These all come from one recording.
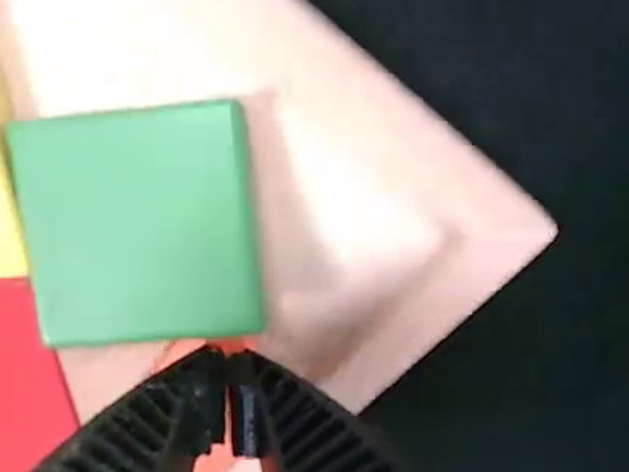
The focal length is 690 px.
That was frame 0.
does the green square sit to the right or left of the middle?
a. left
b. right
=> a
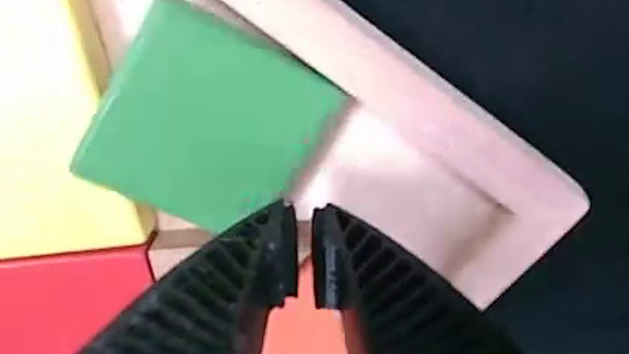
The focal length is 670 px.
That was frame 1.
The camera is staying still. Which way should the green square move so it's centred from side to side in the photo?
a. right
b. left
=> a
